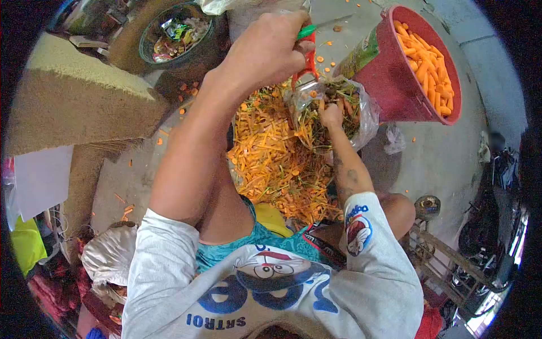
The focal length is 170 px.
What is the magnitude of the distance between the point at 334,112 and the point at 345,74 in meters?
0.251

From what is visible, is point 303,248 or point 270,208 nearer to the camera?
point 303,248

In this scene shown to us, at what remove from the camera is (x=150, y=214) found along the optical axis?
208mm

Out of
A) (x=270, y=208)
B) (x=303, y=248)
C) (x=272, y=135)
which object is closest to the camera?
(x=303, y=248)

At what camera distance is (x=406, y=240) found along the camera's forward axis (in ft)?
3.288

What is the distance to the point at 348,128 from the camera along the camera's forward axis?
0.629m

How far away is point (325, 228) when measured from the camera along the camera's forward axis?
1.592ft

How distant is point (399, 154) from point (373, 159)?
249 millimetres

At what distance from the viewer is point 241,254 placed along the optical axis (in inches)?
13.19

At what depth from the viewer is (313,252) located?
17.19 inches

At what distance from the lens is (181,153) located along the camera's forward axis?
186mm

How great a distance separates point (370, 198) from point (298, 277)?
7.97 inches

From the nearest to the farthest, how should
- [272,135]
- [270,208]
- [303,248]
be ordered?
[303,248]
[272,135]
[270,208]

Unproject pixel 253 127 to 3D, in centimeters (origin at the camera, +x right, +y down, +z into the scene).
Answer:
(-6.3, -18.6, 70.5)

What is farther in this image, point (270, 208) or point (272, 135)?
point (270, 208)

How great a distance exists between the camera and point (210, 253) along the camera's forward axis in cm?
36.2

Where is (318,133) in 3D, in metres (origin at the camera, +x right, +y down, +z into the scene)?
(0.194, -0.152, 0.650)

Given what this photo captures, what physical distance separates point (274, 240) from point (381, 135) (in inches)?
32.07

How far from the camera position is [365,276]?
0.197 metres

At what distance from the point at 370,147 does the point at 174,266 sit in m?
0.965

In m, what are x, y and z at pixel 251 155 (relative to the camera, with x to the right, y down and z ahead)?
(-0.074, -0.071, 0.736)

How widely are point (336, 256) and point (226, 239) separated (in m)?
0.280
